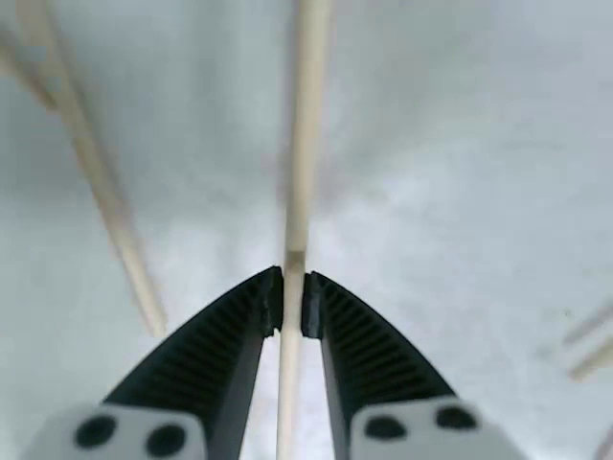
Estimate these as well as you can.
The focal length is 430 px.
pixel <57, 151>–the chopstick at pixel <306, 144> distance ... 7 centimeters
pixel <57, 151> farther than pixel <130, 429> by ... 5 centimeters
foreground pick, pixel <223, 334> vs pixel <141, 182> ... pixel <223, 334>
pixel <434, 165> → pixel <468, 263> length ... 4 centimeters
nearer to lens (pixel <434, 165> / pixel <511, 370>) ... pixel <434, 165>
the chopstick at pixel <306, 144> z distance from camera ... 13 centimeters
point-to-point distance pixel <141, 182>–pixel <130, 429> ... 8 centimeters
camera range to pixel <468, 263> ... 14 centimeters
